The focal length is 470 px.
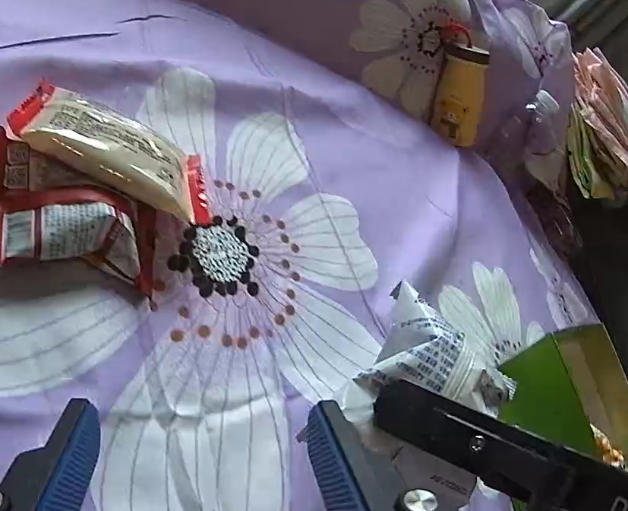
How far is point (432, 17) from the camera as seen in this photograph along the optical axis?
545 mm

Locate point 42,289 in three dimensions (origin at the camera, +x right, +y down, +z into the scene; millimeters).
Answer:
(-99, 11, 150)

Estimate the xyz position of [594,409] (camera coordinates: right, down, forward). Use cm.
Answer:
(29.7, 14.3, 39.6)

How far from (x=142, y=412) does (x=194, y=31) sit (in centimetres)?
30.0

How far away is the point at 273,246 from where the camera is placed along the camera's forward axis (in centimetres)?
24.9

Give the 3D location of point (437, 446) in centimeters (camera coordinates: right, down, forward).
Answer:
(4.1, 5.7, 13.3)

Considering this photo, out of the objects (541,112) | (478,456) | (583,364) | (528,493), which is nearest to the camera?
(528,493)

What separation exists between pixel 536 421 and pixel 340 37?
1.453 ft

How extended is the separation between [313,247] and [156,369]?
130 mm

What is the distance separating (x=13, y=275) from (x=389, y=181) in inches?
12.18

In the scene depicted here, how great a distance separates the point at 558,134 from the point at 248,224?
2.186 feet

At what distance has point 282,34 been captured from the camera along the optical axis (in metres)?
0.45

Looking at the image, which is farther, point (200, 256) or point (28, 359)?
point (200, 256)

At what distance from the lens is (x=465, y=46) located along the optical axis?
1.855 ft

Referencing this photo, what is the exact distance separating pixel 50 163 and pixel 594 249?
1021 millimetres

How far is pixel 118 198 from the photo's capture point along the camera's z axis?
0.17 m

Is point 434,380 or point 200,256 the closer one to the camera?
point 434,380

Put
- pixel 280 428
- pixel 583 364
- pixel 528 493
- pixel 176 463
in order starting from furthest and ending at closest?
pixel 583 364 → pixel 280 428 → pixel 176 463 → pixel 528 493

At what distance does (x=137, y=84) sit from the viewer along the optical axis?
0.796ft

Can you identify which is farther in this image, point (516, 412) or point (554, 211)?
point (554, 211)

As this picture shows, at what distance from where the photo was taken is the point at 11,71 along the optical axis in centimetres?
18.4

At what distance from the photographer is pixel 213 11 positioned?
1.267 feet

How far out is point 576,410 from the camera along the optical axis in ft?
0.81
